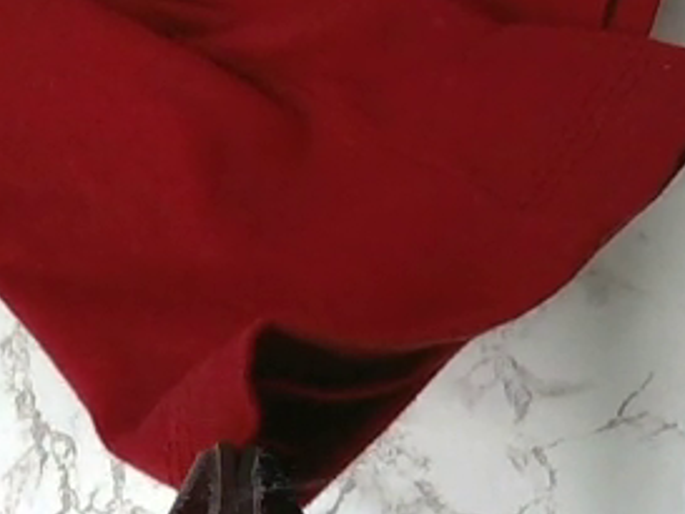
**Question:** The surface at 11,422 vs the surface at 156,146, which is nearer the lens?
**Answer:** The surface at 156,146.

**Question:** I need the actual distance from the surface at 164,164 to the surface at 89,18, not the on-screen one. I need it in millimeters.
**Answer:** 39 mm.

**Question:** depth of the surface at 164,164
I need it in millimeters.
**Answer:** 226 mm.

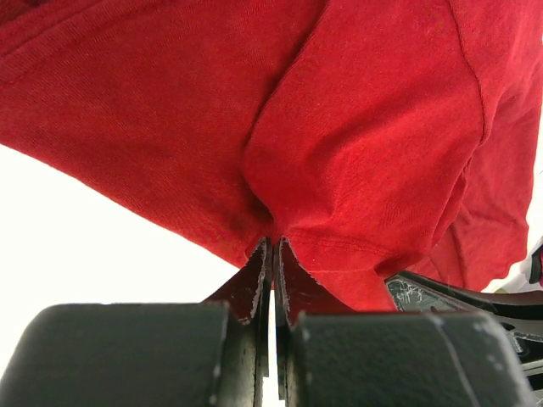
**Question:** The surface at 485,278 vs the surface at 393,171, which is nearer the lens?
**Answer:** The surface at 393,171.

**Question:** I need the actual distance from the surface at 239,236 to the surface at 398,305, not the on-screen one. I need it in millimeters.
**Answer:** 150 mm.

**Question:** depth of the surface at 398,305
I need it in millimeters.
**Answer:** 254 mm.

